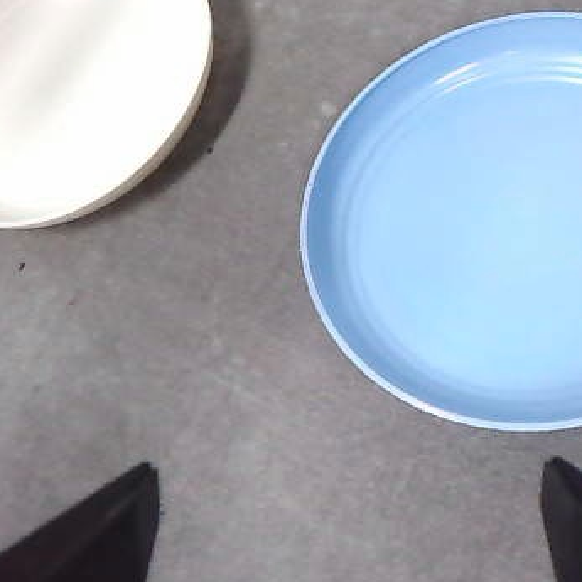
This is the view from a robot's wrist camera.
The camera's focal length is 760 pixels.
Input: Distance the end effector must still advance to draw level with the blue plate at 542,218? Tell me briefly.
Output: 23.2 cm from the fingertips.
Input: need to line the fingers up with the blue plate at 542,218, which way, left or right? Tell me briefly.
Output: Right, judging by the image.
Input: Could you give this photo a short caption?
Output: Gripper above two round dishes
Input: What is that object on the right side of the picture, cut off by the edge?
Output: A round blue plate
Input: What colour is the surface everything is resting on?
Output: The surface is a brownish grey.
